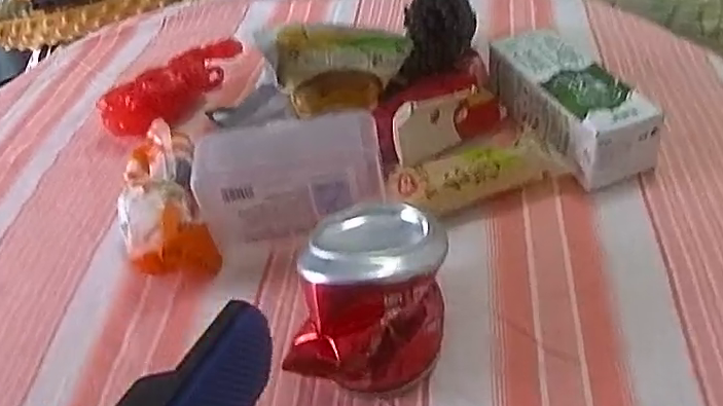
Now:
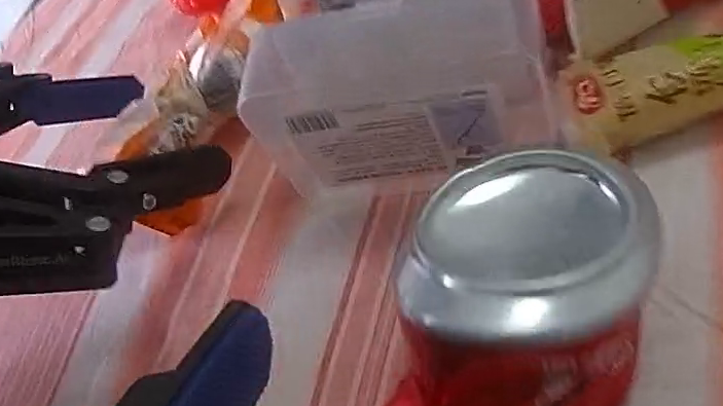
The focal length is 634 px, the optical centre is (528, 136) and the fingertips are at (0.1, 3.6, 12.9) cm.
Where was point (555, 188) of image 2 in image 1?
[388, 220]
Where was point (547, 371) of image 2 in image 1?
[386, 302]
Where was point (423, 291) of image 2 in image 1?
[315, 263]
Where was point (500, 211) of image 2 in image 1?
[357, 230]
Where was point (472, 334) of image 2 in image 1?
[345, 279]
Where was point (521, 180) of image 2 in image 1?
[368, 218]
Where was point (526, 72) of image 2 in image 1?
[369, 166]
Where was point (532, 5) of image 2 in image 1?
[373, 127]
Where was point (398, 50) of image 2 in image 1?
[291, 151]
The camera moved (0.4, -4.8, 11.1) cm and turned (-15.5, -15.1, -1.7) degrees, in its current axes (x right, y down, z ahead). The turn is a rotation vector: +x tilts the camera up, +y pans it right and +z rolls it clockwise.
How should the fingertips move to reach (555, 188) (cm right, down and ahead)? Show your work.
Match in image 1: (388, 220)
Lens distortion: small
With the camera's turn undone = (388, 220) rotated by (15.5, 15.1, 1.7) degrees = (558, 45)
Shift in y = 45 - 188 = -143 px
Pixels from centre = 45 - 136 = -91 px
Depth = (focal length × move down - pixels from centre × move ahead) / shift = (634 × (-4.8) - (-91) × 11.1) / (-143) = (-3043.2 - (-1010.1)) / (-143) = -2033.1 / (-143) = 14.2 cm
Right of the camera = (x - centre x) × depth / focal length = (555 - 528) × 14.2 / 634 = 0.6 cm
Down from the camera = (y - centre y) × depth / focal length = (188 - 136) × 14.2 / 634 = 1.2 cm
From the fingertips = (right, down, depth) - fingertips = (0.6, 1.2, 14.2) - (0.1, 3.6, 12.9) = (0.5, -2.4, 1.3) cm
Is that point where the fingertips would close? no
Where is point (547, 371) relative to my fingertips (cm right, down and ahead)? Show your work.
Match in image 1: (386, 302)
Lens distortion: small
With the camera's turn undone = (386, 302) rotated by (15.5, 15.1, 1.7) degrees = (556, 123)
Shift in y = 123 - 371 = -248 px
Pixels from centre = 123 - 136 = -13 px
Depth = (focal length × move down - pixels from centre × move ahead) / shift = (634 × (-4.8) - (-13) × 11.1) / (-248) = (-3043.2 - (-144.3)) / (-248) = -2898.9 / (-248) = 11.7 cm
Right of the camera ≈ 0.4 cm
Down from the camera ≈ 4.6 cm
From the fingertips = (right, down, depth) - fingertips = (0.4, 4.6, 11.7) - (0.1, 3.6, 12.9) = (0.3, 1.0, -1.2) cm
Is that point where the fingertips would close? yes
